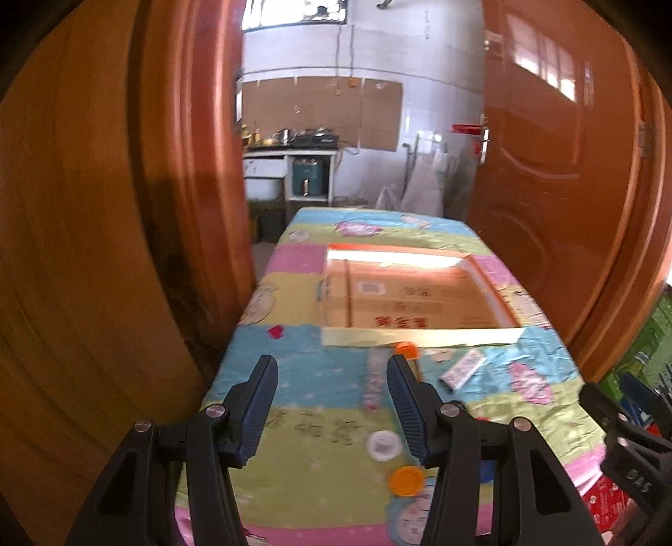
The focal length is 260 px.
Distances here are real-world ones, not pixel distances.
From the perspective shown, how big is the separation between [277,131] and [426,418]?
2366 mm

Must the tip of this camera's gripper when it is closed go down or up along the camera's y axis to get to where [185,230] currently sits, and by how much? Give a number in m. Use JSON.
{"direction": "up", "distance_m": 0.102}

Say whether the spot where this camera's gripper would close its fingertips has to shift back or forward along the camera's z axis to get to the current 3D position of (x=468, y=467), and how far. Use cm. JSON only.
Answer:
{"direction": "back", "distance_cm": 8.1}

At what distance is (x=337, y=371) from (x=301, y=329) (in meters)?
0.082

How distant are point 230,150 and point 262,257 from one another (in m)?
1.614

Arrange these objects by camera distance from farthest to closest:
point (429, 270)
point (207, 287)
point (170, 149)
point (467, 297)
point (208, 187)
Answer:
point (429, 270) → point (467, 297) → point (207, 287) → point (208, 187) → point (170, 149)

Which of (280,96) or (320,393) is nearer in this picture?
(320,393)

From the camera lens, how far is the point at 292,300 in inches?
15.28

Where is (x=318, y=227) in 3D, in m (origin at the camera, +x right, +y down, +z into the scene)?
(-0.037, -0.171, 0.646)

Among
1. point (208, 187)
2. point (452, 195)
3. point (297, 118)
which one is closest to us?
point (208, 187)

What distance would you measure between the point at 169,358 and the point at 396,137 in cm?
229.3

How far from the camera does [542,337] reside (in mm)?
335

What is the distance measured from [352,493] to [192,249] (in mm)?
293

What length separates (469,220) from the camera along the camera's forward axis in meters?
1.127

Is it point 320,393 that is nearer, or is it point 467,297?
point 320,393

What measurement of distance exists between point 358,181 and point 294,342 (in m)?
2.060

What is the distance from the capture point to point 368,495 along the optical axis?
17.4 centimetres

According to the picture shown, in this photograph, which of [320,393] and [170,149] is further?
[320,393]

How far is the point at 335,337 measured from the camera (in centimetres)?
31.0

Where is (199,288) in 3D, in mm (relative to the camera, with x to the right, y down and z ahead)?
(-159, -6, 278)

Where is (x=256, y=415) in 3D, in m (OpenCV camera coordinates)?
(-0.028, 0.044, 0.084)

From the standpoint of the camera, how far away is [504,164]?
78.0 centimetres

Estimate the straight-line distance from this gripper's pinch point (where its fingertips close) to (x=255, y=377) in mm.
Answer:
46

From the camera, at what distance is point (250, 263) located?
0.390 meters

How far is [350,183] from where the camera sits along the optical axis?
2093mm

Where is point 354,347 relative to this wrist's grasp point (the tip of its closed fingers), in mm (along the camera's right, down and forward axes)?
(26, 33, 190)

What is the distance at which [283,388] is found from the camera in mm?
265
